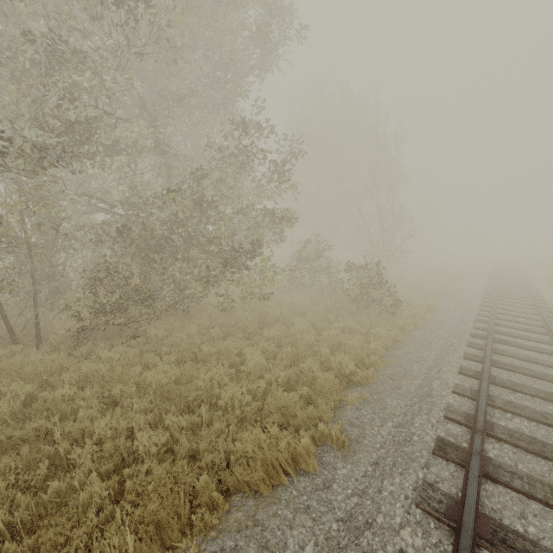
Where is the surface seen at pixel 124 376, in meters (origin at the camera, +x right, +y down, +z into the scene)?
(-3.14, 2.07, 5.73)

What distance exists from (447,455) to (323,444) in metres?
1.69

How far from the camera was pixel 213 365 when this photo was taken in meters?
6.91

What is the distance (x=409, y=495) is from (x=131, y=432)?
14.6ft

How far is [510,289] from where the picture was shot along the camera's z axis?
16.4 m

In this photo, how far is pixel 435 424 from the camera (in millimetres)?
4516

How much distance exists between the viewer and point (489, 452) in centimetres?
398

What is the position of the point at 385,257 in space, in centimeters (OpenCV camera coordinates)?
(668, -119, 1689)

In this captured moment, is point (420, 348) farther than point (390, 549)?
Yes

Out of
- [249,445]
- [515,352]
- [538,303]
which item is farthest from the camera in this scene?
[538,303]

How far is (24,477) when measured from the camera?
3.70 meters

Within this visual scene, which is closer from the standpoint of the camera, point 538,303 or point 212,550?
point 212,550

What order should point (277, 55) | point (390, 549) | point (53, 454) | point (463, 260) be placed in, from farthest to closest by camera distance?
1. point (463, 260)
2. point (277, 55)
3. point (53, 454)
4. point (390, 549)

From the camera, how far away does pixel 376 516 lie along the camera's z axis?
10.0ft

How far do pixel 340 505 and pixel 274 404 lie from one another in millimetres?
2254

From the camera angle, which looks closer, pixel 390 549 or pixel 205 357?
pixel 390 549

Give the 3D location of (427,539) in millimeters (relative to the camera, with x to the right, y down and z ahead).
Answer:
(1532, 2673, 2809)

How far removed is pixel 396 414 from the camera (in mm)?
4961

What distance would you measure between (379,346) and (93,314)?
26.7 ft

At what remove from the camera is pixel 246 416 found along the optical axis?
17.7ft

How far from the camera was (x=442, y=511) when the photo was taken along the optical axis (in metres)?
3.04

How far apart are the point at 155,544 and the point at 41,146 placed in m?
6.49

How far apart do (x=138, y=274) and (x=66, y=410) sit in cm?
389
